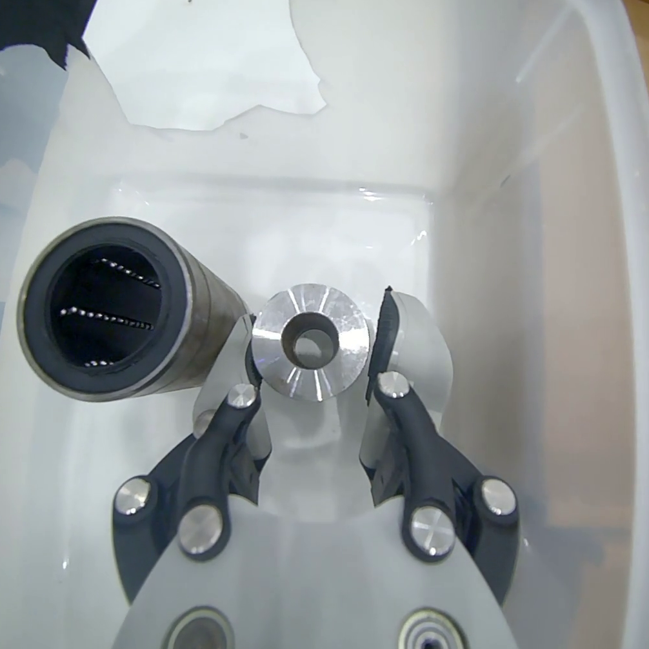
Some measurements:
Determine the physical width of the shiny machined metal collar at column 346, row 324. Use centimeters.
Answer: 3.9 centimeters
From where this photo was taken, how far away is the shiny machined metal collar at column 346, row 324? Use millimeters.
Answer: 102 millimeters
